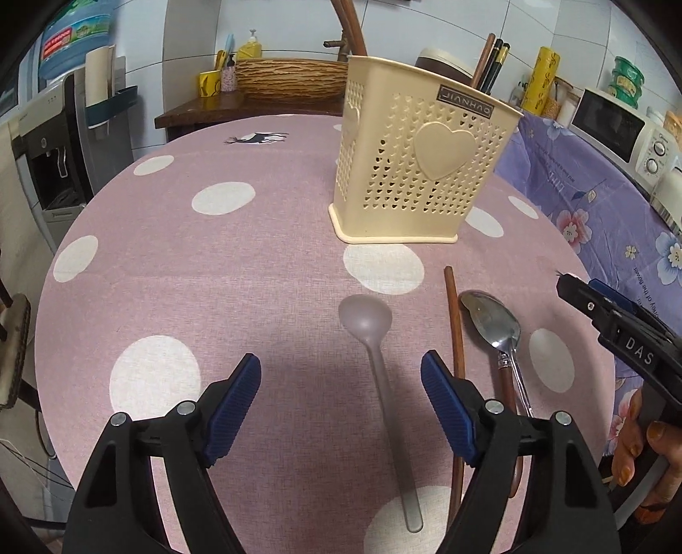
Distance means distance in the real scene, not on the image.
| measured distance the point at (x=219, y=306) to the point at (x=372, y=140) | 6.0 inches. |
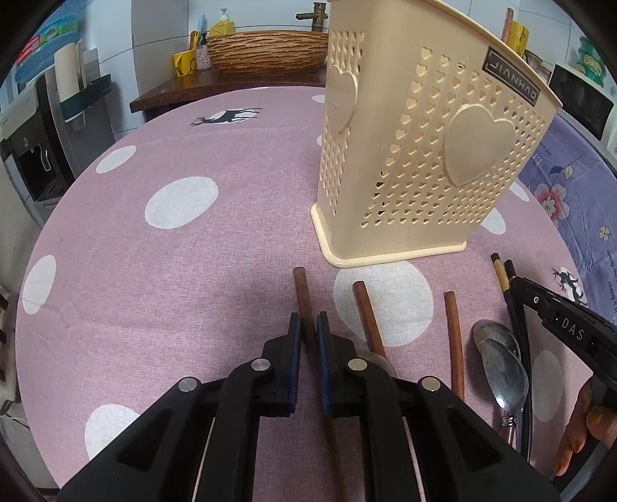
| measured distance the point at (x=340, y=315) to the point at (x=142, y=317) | 4.9 inches. |
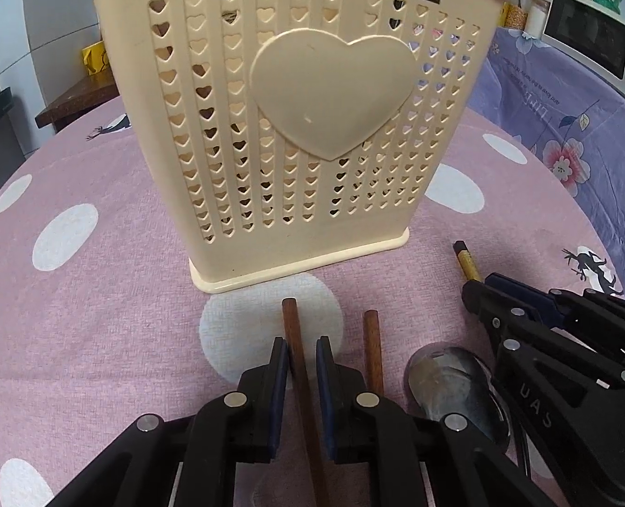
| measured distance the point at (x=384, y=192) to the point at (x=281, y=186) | 2.1 inches. |
